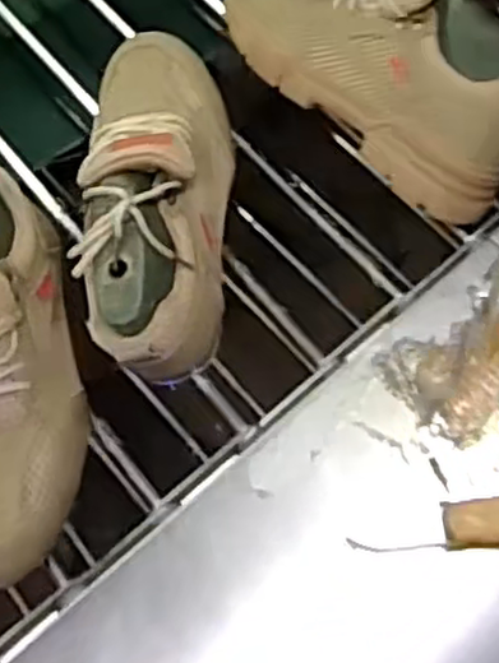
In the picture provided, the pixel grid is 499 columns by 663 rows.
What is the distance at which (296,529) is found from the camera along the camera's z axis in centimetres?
54.8

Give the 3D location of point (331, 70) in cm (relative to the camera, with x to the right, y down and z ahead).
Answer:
(5.8, -18.7, 63.9)

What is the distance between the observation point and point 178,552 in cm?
54.7

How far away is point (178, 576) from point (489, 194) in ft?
1.06

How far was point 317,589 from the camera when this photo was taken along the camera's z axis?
1.749 feet

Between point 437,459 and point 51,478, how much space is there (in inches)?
9.13

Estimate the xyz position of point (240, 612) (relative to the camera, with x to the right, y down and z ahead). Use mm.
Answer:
(-4, 157, 534)

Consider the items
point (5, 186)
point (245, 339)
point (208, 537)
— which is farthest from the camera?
point (245, 339)

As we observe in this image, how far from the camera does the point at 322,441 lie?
56.5cm

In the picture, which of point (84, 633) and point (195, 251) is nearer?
point (84, 633)

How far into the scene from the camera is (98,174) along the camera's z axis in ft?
1.82

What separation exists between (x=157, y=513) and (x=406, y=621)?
165 mm

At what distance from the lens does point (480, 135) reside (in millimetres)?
610

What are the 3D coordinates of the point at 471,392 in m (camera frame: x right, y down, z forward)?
(0.139, 0.038, 0.567)

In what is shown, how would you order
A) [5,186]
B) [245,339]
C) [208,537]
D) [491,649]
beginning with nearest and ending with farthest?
[491,649]
[208,537]
[5,186]
[245,339]

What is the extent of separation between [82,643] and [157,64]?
0.38 meters

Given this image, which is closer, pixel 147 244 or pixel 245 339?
pixel 147 244

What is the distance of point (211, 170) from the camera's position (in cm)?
62.8

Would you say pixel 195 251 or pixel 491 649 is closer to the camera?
pixel 491 649

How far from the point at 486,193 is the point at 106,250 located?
0.27 m

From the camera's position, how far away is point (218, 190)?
24.80 inches

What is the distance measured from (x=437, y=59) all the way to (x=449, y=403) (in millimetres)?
237

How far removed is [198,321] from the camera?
591 millimetres
